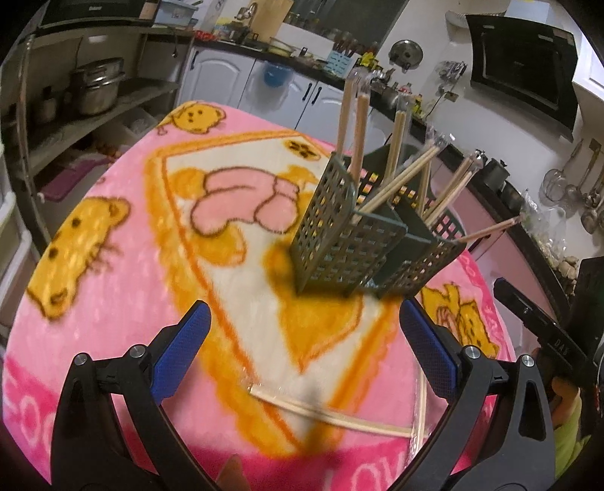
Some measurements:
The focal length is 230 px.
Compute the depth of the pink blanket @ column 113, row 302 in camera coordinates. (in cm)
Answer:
14.0 centimeters
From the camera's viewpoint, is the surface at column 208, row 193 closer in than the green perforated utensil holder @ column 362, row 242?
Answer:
no
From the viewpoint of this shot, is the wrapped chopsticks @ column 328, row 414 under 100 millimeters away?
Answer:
no
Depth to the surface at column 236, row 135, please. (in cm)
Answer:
42.8 centimeters
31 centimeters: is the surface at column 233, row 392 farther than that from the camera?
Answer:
no
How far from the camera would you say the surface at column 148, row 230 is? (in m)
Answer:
0.201 meters
